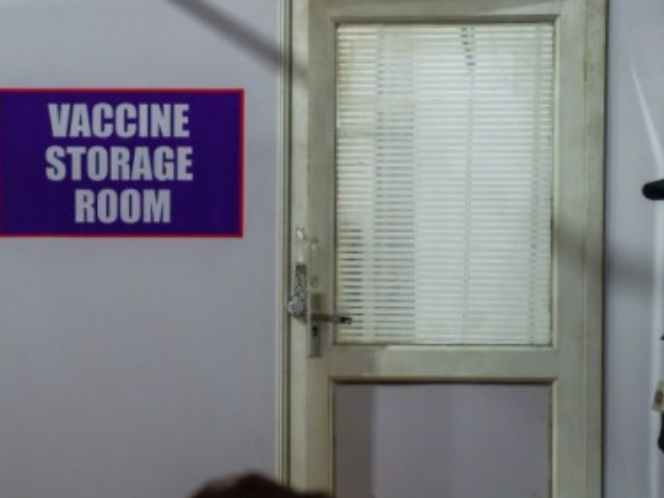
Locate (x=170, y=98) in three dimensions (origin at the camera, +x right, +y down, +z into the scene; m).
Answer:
(-0.52, -0.48, 5.02)

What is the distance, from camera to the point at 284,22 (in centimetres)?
506

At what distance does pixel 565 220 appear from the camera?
16.9 ft

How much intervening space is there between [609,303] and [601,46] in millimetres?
832

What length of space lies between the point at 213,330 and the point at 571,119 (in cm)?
135

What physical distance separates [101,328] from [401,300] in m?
0.98

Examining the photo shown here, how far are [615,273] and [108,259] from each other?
1631 millimetres

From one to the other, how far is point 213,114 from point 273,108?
0.20 meters

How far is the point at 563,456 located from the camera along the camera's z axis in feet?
16.8

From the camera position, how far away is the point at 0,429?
196 inches

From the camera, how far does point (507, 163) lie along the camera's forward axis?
517 centimetres

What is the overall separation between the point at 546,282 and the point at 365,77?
90cm

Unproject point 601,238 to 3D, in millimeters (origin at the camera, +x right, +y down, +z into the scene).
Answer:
(875, -33, 5130)

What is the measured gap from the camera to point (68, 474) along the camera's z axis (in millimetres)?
5006

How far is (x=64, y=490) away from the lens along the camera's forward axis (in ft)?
16.4

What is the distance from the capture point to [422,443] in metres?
5.10

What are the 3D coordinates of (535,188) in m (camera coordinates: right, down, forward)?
(0.67, -0.20, 5.17)

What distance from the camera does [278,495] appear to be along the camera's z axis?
121 cm
